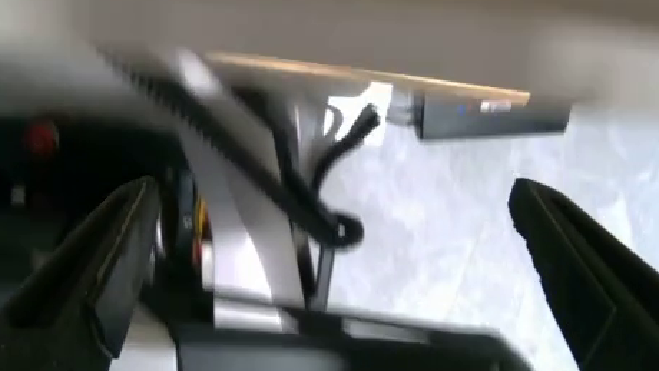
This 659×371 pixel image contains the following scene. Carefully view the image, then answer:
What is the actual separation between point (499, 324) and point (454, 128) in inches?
20.30

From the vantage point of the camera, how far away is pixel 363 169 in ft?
2.58

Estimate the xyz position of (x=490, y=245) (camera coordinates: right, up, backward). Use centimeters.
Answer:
(29.8, -11.2, -88.6)

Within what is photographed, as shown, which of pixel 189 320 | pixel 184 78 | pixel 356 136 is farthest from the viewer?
pixel 356 136

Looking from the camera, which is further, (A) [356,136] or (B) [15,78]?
(A) [356,136]

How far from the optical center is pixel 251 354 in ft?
0.91

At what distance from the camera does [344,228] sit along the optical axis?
55.4 cm

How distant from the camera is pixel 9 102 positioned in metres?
0.43

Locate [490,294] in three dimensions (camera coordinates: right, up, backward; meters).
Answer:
(0.323, -0.220, -0.956)

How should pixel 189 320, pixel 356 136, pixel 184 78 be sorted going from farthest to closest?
pixel 356 136 → pixel 184 78 → pixel 189 320

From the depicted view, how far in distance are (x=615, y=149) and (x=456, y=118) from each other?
0.951ft

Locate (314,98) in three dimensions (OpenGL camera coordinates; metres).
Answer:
(-0.024, 0.131, -0.707)

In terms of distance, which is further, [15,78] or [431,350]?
[15,78]

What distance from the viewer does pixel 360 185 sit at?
2.629ft

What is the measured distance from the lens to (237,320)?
287 mm

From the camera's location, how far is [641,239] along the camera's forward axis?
885 mm

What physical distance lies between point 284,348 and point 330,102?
0.49 meters

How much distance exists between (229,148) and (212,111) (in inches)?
1.57

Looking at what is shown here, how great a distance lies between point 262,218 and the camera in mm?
507

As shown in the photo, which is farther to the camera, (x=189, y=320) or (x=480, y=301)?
(x=480, y=301)

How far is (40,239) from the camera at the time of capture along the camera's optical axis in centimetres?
35.2

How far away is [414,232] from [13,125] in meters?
0.64

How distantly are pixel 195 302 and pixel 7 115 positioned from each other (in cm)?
30.3
